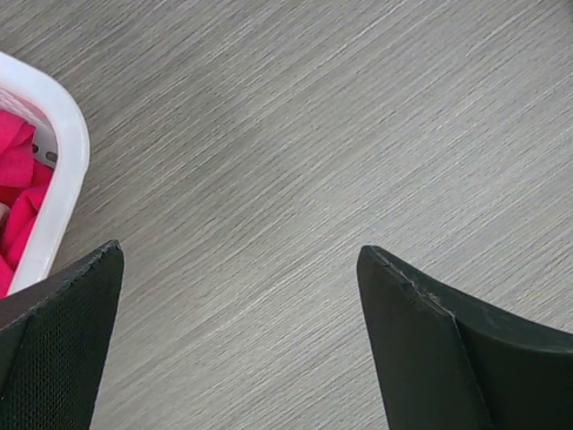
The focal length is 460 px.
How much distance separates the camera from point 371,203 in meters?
0.317

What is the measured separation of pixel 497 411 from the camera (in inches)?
2.85

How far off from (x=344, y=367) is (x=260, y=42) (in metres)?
0.229

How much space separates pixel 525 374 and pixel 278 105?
25.9cm

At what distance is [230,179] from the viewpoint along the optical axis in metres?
0.307

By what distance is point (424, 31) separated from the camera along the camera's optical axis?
305 millimetres

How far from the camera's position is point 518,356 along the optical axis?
0.067 metres

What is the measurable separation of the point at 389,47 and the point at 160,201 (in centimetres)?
18.3

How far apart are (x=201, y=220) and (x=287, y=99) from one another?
3.89 inches

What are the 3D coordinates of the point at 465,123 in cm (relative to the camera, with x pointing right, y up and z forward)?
(12.0, 6.1, 31.5)

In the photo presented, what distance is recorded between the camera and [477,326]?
0.085 metres

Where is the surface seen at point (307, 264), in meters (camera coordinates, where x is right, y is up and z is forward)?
(0.014, -0.034, 0.319)

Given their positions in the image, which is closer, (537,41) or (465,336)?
(465,336)

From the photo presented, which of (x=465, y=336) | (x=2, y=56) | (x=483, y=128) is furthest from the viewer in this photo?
(x=483, y=128)

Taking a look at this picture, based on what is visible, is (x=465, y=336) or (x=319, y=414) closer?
(x=465, y=336)

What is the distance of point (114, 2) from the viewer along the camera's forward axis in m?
0.286

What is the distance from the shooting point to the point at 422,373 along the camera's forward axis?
10.1cm

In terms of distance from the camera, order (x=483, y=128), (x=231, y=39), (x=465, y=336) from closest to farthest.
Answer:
(x=465, y=336) → (x=231, y=39) → (x=483, y=128)

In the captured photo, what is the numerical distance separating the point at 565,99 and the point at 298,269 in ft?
0.701

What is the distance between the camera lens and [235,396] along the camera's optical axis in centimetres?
32.7

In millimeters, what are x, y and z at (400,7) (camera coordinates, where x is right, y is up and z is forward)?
(75, 136, 301)

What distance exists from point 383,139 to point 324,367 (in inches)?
6.41

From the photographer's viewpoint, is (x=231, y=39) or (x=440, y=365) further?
(x=231, y=39)
